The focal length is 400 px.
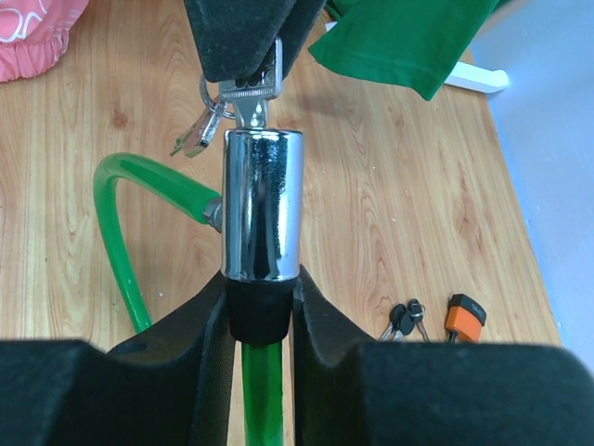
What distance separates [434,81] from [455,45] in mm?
33

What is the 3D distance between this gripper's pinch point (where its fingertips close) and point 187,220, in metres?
0.190

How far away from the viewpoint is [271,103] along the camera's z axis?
411mm

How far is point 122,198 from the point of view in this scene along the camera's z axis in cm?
29.8

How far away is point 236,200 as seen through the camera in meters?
0.106

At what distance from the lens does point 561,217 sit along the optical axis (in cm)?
59.5

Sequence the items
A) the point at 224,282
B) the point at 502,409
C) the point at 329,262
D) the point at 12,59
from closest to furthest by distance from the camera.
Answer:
the point at 502,409 → the point at 224,282 → the point at 12,59 → the point at 329,262

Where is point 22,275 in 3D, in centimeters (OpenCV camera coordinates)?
(-17.6, 3.4, 24.8)

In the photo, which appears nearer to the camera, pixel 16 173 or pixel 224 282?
pixel 224 282

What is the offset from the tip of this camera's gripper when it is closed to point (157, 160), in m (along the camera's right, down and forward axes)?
(-0.103, -0.070, 0.174)

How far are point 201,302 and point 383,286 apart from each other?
0.344 metres

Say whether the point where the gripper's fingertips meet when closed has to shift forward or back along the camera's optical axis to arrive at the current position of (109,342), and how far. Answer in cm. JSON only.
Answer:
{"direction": "forward", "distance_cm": 11.6}

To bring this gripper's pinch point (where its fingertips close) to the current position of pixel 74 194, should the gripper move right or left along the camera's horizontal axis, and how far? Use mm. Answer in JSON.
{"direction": "left", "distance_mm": 148}

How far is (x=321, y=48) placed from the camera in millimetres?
330

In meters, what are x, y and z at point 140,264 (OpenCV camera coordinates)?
(-0.116, 0.031, 0.291)

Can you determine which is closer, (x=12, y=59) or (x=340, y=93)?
(x=12, y=59)

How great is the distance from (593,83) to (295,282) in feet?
2.121

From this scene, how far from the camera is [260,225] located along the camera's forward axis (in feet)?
0.348

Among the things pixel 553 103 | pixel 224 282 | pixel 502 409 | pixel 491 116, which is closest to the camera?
pixel 502 409

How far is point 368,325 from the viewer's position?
396mm

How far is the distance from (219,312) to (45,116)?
26.9cm

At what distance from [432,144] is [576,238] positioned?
249 millimetres

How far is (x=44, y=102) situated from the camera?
0.286m

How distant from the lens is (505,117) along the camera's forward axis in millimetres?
664

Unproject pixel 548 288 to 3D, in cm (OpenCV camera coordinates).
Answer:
(37.5, 9.8, 60.6)

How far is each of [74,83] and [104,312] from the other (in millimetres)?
179

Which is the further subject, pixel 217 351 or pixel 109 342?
pixel 109 342
